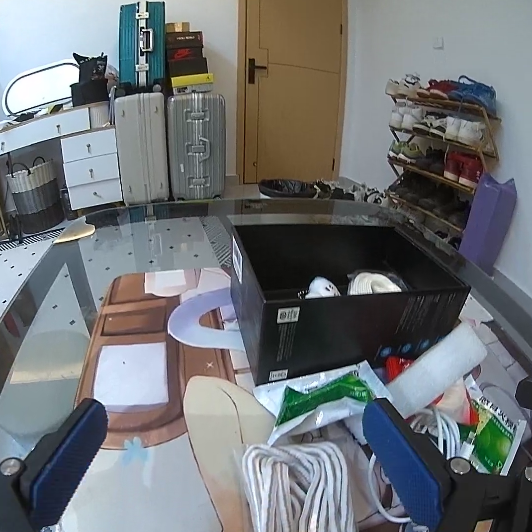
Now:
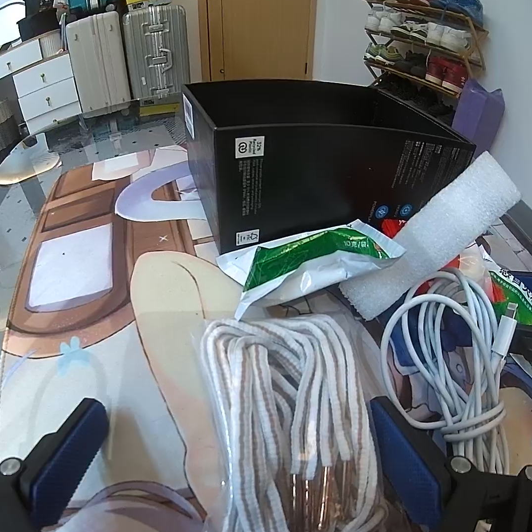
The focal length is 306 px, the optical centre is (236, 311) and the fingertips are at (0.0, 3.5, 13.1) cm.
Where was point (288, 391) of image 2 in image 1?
[300, 494]
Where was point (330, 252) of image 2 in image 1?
[339, 398]
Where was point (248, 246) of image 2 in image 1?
[278, 382]
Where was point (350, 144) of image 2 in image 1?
[362, 308]
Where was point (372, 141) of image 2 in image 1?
[380, 303]
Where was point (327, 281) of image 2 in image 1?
[336, 417]
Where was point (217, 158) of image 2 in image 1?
[263, 321]
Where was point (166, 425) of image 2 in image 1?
[208, 510]
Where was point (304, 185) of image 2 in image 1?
[325, 338]
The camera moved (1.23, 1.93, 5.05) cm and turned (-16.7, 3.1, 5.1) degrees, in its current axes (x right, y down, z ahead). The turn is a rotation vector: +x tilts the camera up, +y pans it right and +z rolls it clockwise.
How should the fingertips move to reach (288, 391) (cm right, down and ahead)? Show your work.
Same point in image 1: (300, 494)
Lens distortion: too large to triangulate
Estimated depth ≈ 9.9 cm
Right of the camera ≈ 1.8 cm
Down from the camera ≈ 2.7 cm
Offset = (right, down, depth) − fingertips = (1.8, 2.7, 9.9) − (0.0, 3.5, 13.1) = (1.8, -0.8, -3.2) cm
Between the fingers? maybe
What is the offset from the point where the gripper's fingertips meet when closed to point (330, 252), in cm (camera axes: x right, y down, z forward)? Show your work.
Same point in image 1: (339, 398)
Lens distortion: too large to triangulate
Estimated depth ≈ 11.6 cm
Right of the camera ≈ 3.7 cm
Down from the camera ≈ -2.4 cm
Offset = (right, down, depth) − fingertips = (3.7, -2.4, 11.6) − (0.0, 3.5, 13.1) = (3.7, -5.9, -1.5) cm
Between the fingers? no
